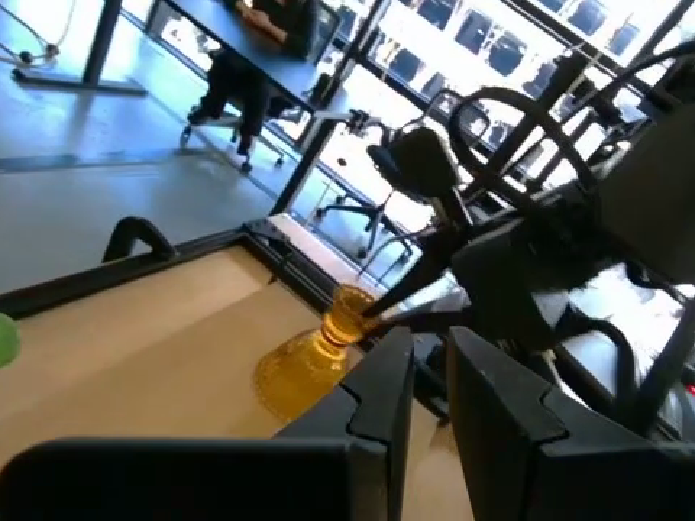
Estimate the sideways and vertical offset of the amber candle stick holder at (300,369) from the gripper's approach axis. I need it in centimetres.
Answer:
6.8 centimetres left / 12.1 centimetres down
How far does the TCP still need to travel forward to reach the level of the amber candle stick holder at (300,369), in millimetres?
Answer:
about 181 millimetres
